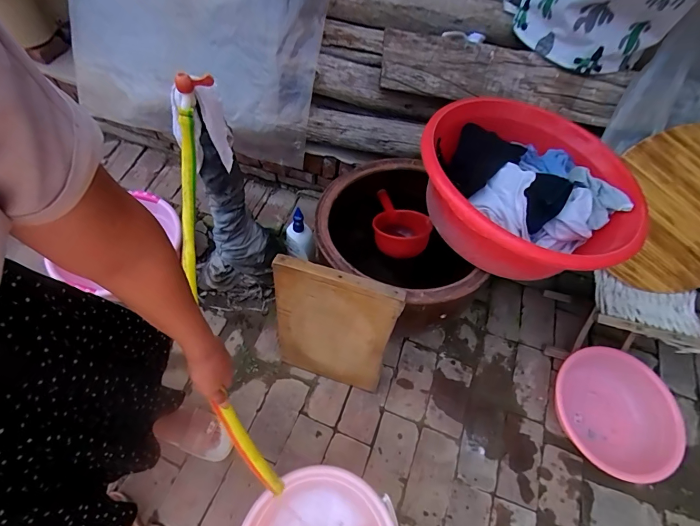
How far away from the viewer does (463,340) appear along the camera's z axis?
1306 mm

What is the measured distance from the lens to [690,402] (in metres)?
1.270

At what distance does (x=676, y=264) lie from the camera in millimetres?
1086

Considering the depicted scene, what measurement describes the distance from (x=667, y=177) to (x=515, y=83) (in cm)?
49.4

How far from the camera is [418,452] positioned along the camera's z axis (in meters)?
1.117

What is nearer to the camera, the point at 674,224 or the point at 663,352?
the point at 674,224

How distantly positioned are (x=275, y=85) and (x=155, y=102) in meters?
0.523

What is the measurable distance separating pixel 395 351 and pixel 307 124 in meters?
0.840

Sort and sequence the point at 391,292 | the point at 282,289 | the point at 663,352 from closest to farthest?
1. the point at 391,292
2. the point at 282,289
3. the point at 663,352

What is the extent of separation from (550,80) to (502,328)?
0.806 metres

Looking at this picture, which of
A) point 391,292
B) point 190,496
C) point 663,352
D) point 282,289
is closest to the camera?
point 391,292

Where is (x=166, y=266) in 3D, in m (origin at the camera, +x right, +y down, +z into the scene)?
(-0.199, 0.004, 0.400)

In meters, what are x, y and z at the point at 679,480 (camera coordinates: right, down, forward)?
(1.004, 0.662, 1.130)

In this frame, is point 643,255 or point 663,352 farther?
point 663,352

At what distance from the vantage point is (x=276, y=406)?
45.78 inches

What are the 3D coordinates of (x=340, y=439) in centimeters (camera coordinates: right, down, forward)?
(-2.9, 52.7, 110.9)

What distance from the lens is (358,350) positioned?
103.3cm

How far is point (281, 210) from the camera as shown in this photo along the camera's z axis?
62.69 inches

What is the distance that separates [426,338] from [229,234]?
2.436ft

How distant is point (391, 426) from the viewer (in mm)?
1144

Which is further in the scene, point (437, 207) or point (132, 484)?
point (132, 484)

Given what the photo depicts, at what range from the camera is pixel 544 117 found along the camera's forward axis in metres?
1.018

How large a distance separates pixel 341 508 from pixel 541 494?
0.591 m
